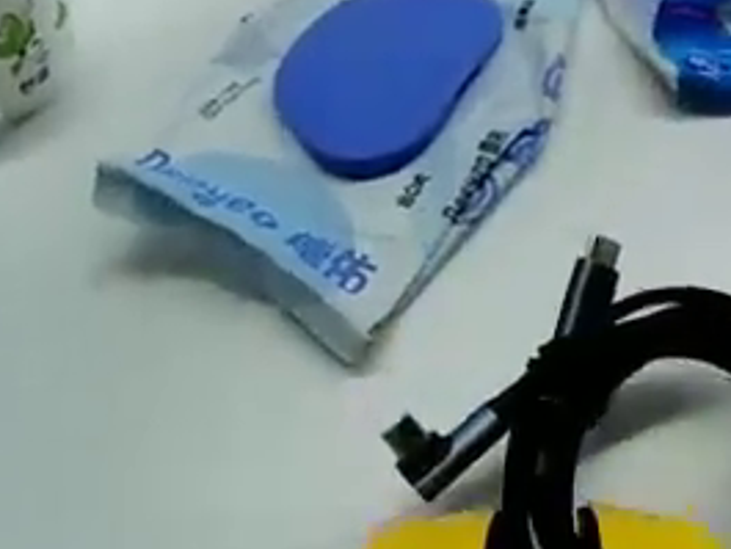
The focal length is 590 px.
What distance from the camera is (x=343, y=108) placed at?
0.656ft

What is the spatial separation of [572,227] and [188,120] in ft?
0.454

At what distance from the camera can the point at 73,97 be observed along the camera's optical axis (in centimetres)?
24.7

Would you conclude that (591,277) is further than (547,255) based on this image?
No

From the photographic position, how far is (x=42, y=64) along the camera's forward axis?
0.751 feet

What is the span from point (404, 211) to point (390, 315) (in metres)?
0.035

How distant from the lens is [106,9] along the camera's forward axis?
28.8 cm

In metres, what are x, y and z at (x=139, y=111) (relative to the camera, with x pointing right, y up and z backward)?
(-0.101, 0.067, -0.233)

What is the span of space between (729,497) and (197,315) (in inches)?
6.42

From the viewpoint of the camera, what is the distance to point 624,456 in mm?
138

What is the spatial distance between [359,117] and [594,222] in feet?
0.285

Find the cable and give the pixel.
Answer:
(674, 412)

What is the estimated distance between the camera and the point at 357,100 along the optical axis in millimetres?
202

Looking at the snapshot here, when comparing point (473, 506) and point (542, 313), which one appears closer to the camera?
point (473, 506)

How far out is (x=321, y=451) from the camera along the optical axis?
15.1 cm

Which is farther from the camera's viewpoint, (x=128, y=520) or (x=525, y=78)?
(x=525, y=78)

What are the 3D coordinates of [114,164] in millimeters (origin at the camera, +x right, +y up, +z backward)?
(-80, 33, -169)

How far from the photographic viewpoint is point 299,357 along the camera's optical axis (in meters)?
0.166
